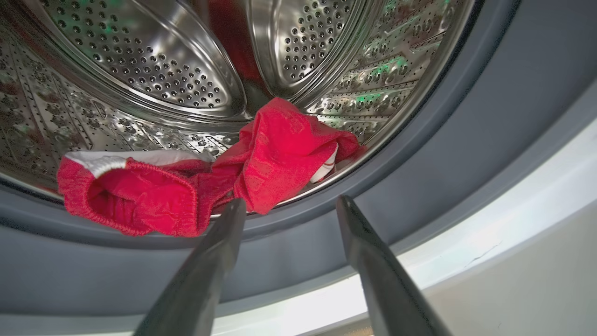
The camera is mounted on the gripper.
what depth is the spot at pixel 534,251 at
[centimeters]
15.4 cm
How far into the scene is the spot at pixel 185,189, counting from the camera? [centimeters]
17.1 cm
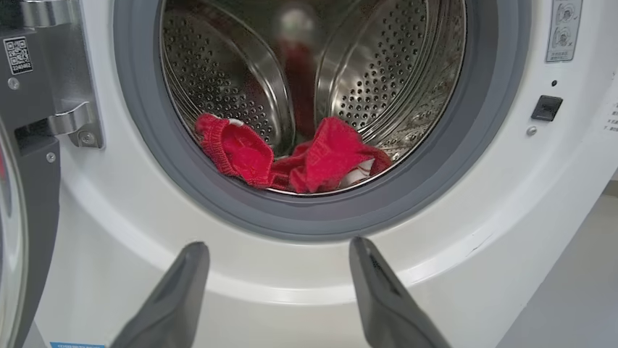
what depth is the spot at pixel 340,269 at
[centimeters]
38.3 cm
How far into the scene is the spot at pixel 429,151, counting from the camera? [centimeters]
35.6 cm
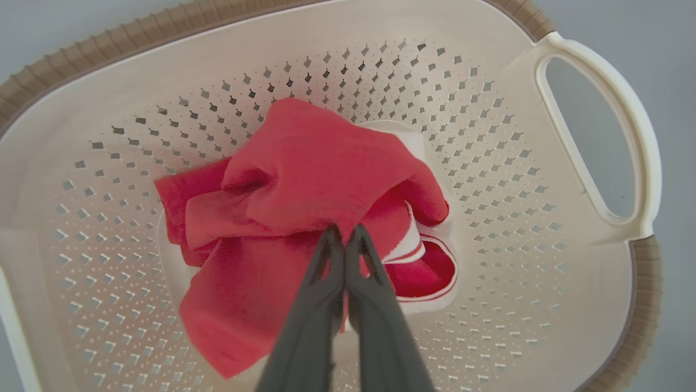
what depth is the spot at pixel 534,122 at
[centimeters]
17.3 cm
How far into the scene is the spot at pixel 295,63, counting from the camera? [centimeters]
17.9 cm
